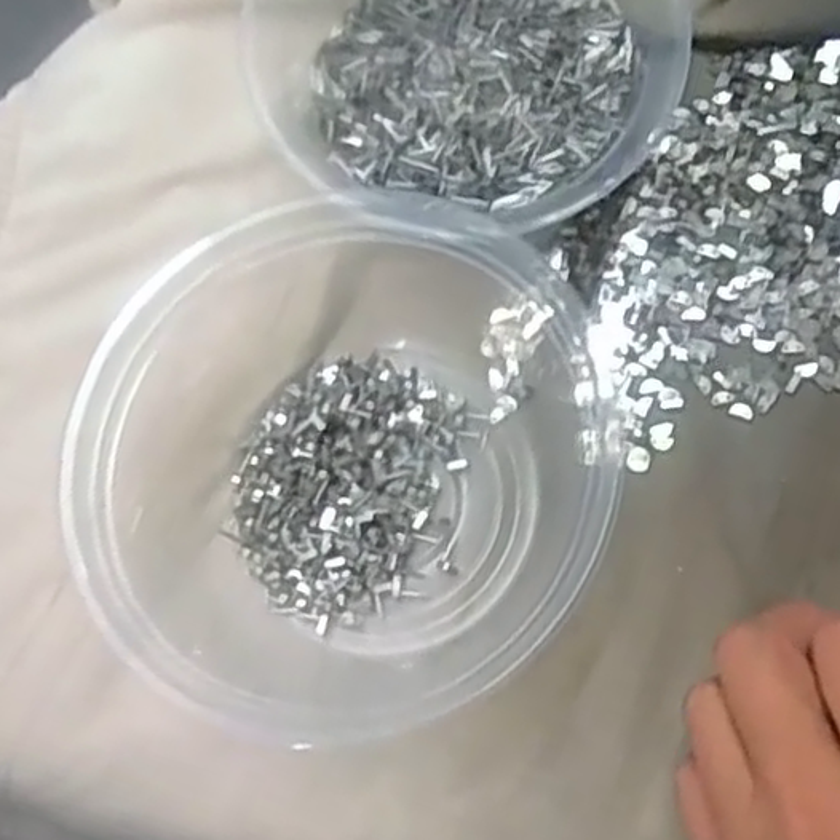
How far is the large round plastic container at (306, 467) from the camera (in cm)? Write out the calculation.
Endpoints: (58, 471), (622, 467)
True span: about 15.1 cm
Span in pixels = sqrt((622 - 58)^2 + (471 - 467)^2) = 564 px
Focal length: about 1050 px
Depth = focal length * true span / span in pixels = 1050 * 15.1 / 564 = 28.1 cm
